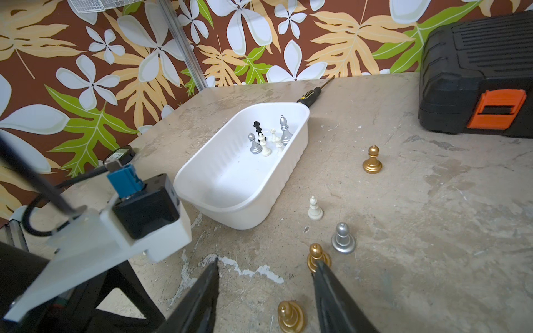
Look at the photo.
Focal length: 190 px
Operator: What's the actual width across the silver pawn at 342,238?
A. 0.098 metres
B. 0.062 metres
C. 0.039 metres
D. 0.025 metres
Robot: D
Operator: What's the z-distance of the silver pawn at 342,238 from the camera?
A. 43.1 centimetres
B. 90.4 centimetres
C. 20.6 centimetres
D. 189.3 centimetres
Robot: C
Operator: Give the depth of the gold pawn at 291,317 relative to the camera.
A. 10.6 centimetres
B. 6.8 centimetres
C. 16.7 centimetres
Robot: C
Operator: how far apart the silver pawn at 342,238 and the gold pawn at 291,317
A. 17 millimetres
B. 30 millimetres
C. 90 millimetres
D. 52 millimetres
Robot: C
